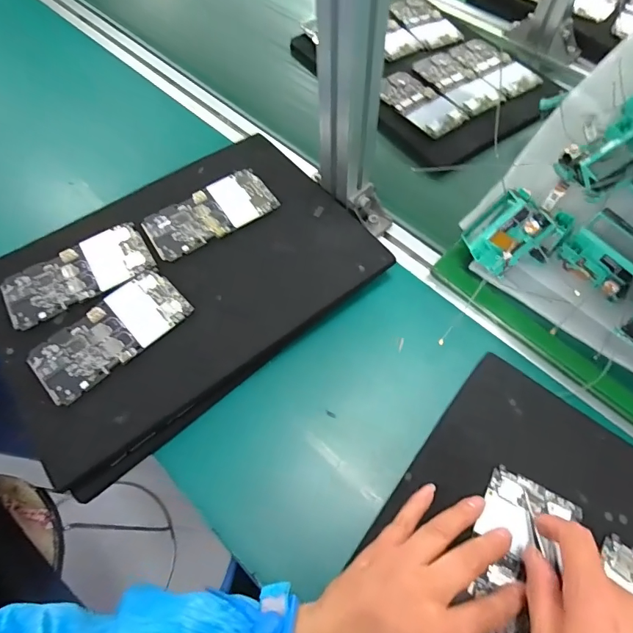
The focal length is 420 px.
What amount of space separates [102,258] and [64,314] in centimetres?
6.3

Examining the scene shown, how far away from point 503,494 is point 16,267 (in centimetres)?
47.1

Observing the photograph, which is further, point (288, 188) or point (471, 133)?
point (471, 133)

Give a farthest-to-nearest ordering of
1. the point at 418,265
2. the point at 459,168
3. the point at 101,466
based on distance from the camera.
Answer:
the point at 459,168
the point at 418,265
the point at 101,466

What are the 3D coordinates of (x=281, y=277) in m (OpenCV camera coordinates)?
(-0.034, -0.039, 0.414)

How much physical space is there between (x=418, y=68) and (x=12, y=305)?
584mm

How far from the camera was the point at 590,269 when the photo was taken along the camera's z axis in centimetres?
38.2

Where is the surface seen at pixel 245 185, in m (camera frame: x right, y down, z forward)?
(-0.076, -0.142, 0.456)

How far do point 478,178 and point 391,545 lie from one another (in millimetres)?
440

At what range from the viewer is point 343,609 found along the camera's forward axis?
26.9cm

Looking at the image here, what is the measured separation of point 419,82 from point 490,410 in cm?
46.3

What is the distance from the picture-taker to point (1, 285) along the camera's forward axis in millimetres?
405

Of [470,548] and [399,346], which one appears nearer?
[470,548]

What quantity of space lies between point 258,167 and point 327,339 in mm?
218

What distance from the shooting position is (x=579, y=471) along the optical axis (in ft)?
1.097

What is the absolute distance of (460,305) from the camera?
42.1 centimetres

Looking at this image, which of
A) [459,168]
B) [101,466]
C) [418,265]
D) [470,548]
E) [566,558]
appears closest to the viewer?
[566,558]

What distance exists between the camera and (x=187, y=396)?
0.358 meters

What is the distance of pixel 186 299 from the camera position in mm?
398

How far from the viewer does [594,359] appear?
1.229 ft

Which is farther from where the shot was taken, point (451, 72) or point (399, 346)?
point (451, 72)

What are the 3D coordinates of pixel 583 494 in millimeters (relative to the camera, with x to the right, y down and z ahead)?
(207, 138, 327)

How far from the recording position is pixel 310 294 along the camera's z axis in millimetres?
404
